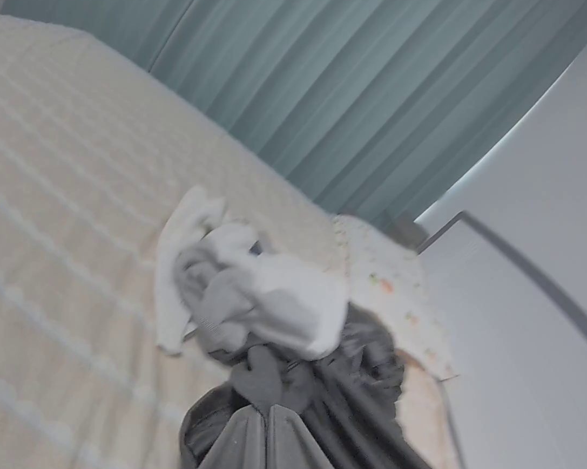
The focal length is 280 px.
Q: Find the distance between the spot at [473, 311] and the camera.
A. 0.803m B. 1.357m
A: A
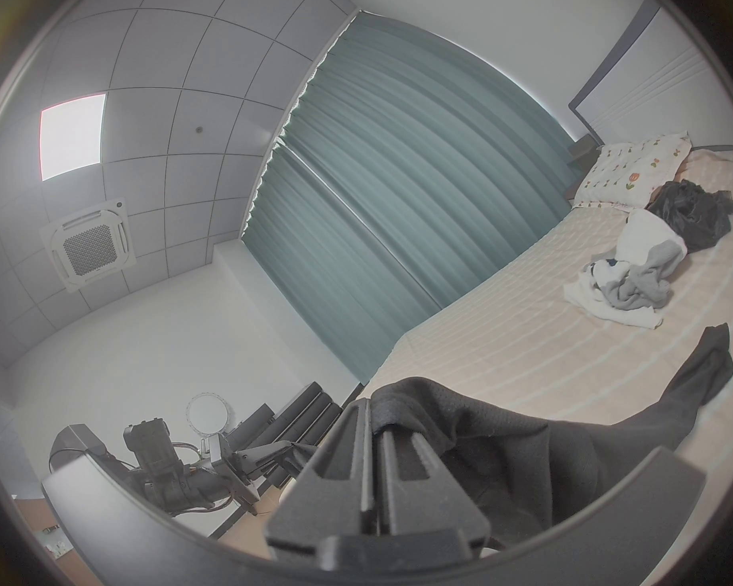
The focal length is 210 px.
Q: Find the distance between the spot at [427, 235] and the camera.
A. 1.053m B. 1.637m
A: B
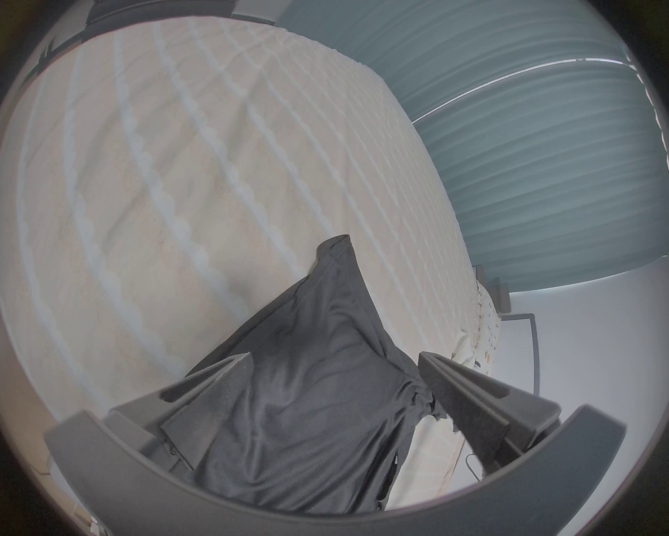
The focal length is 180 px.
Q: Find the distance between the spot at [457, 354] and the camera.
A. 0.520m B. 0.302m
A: A
